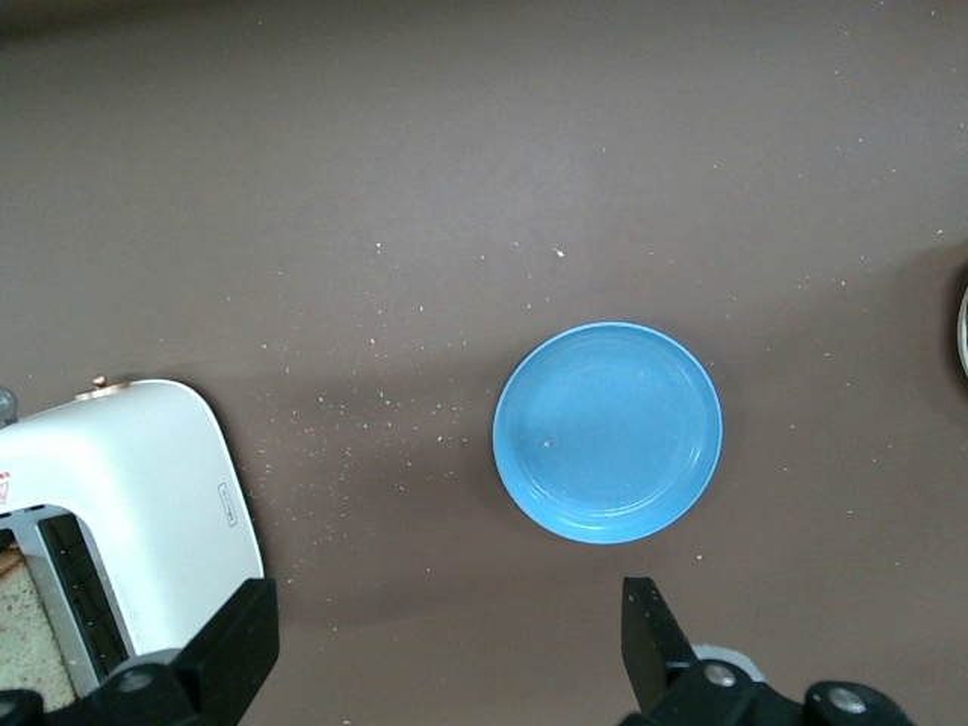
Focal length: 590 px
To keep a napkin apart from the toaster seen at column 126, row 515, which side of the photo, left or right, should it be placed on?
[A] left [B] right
[B]
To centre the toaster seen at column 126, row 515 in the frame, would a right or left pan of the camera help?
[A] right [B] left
[B]
